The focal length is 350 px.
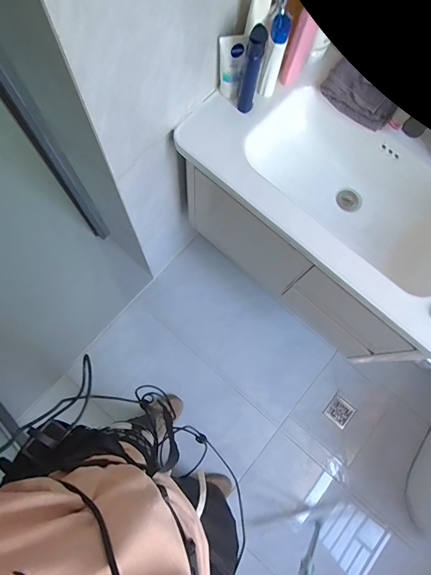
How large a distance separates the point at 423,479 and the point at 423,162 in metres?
1.23

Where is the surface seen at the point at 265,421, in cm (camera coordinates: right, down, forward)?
(20.9, 56.2, 145.4)

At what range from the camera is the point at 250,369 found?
1550 millimetres

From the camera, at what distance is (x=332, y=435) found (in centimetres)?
143.7

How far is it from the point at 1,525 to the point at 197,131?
787 millimetres

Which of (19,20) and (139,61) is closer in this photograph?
(139,61)

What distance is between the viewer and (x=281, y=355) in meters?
1.54

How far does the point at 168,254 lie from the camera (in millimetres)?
1505

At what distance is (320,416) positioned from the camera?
1.46 m

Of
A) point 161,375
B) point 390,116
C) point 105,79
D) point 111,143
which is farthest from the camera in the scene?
point 161,375

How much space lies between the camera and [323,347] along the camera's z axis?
1511 millimetres

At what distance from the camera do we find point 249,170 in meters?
0.90

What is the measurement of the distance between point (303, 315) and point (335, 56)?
3.271 ft

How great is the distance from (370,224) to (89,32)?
77.0 cm

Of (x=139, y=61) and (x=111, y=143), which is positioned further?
(x=111, y=143)

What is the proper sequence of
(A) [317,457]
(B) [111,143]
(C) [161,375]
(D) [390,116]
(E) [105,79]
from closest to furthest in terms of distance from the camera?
(E) [105,79] < (B) [111,143] < (D) [390,116] < (A) [317,457] < (C) [161,375]

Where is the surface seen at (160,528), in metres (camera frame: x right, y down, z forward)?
(-0.060, 0.263, 0.378)

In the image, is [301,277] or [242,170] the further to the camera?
[301,277]

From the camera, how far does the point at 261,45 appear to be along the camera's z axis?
64.9 centimetres

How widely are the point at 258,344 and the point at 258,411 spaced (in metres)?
0.29

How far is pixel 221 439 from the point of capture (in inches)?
57.31

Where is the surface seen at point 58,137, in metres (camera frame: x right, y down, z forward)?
(-0.457, -0.436, 1.008)

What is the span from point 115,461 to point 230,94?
0.78m
